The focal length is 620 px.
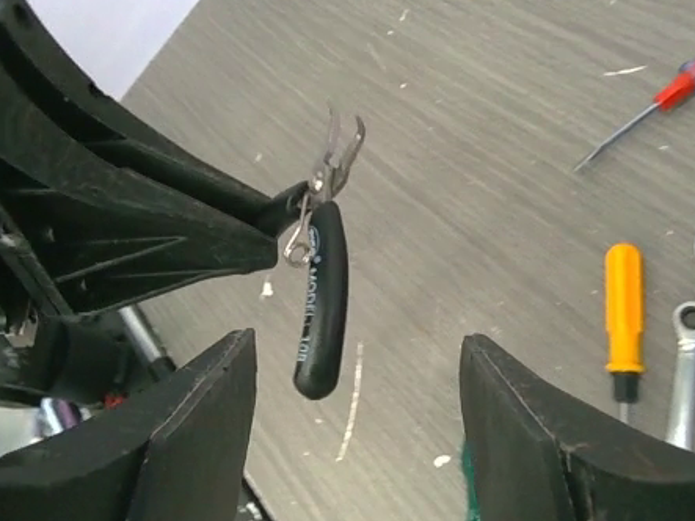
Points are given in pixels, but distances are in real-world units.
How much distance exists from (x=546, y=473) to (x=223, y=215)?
171 mm

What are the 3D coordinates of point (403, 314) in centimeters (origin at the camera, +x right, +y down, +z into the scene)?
(3.8, 3.7, 41.4)

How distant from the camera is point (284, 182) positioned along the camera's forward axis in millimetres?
507

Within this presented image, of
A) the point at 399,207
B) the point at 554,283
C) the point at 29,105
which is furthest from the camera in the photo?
the point at 399,207

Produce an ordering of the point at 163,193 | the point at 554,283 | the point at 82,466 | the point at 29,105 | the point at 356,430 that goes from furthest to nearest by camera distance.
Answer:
the point at 356,430 > the point at 554,283 > the point at 163,193 > the point at 29,105 > the point at 82,466

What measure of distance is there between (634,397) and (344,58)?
34.8cm

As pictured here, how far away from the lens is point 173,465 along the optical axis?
87 mm

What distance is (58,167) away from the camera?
7.20 inches

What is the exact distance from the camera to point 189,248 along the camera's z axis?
0.753 feet

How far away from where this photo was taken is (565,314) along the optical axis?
36.0 centimetres

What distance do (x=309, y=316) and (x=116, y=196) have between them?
2.89 inches

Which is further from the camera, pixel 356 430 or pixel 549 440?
pixel 356 430

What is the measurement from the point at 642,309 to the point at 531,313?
0.063 metres

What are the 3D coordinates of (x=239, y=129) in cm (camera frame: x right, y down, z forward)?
(-9.6, -11.7, 55.5)

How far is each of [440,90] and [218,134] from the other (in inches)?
8.51

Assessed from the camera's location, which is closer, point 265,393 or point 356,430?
point 356,430

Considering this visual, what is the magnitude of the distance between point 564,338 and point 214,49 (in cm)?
44.1

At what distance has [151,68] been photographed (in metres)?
0.655

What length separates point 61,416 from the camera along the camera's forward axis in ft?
1.800

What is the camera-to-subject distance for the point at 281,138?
0.525m

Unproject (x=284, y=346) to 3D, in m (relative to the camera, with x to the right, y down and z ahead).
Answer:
(-0.046, 0.063, 0.456)

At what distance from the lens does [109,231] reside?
0.706 ft

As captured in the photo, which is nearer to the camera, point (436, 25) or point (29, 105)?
point (29, 105)
